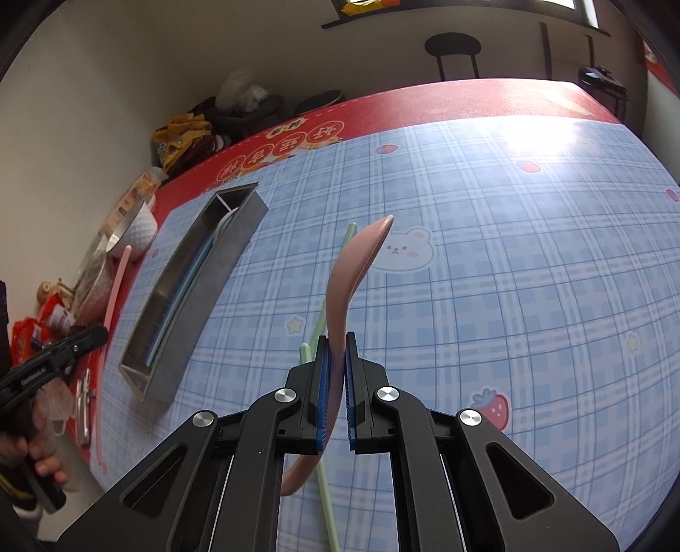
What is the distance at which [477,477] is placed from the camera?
0.138 feet

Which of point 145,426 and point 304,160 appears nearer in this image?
point 145,426

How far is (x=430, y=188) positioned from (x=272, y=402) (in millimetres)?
245

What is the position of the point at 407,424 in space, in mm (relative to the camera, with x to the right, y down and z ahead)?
(20, 40, 63)

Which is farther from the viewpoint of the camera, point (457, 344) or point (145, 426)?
point (145, 426)

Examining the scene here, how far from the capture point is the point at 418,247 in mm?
212

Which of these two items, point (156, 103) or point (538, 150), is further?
point (156, 103)

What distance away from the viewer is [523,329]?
14.4cm

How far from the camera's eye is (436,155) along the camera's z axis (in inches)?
10.56

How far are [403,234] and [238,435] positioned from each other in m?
0.204

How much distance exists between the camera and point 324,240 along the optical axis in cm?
25.8

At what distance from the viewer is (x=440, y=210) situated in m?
0.224

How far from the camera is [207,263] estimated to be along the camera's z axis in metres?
0.253

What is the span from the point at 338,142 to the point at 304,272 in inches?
9.39

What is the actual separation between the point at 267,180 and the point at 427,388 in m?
0.361

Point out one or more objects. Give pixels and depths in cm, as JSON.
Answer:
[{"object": "pink spoon", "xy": [355, 259], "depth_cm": 10.7}]

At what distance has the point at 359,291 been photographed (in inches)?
8.37

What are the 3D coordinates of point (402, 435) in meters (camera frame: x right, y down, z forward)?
(0.018, 0.041, 0.060)
